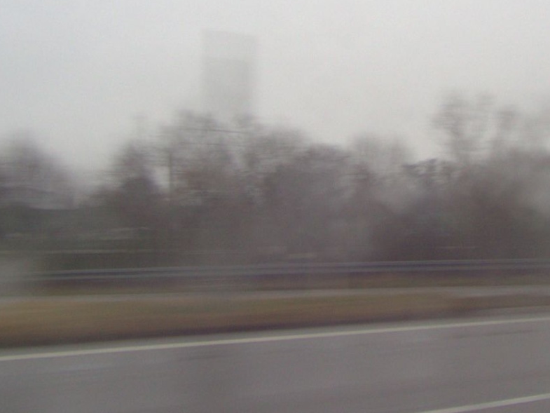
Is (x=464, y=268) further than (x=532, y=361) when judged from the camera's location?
Yes

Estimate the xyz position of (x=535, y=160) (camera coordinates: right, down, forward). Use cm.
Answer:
(1486, -252, 3818)

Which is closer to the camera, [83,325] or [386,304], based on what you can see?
[83,325]

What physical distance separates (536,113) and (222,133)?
1106 inches

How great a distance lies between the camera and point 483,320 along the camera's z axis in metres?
10.8

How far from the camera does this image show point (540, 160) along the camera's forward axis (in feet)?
123

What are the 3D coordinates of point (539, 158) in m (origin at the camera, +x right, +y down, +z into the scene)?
(15.02, -2.62, 37.93)

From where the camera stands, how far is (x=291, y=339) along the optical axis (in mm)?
9401

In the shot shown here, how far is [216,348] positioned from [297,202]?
59.9ft

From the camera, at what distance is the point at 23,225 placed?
31.8 meters

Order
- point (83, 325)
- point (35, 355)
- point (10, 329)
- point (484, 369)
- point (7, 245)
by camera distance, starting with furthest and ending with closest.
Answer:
point (7, 245), point (83, 325), point (10, 329), point (35, 355), point (484, 369)

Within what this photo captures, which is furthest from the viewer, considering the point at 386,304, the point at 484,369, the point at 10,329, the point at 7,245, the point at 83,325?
the point at 7,245

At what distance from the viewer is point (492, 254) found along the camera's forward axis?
21.6m

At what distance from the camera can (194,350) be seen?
8.72 metres

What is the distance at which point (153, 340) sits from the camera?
8982mm

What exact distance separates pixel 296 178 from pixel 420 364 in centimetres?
1987

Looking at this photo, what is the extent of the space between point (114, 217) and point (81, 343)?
19.6m

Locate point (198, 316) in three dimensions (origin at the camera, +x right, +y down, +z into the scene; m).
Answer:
(-1.13, 1.60, 10.51)

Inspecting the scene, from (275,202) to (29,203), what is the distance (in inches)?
443

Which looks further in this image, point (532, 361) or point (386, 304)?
point (386, 304)

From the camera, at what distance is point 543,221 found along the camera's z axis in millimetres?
26143

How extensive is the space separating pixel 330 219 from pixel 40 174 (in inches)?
536

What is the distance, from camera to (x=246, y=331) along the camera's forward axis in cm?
976
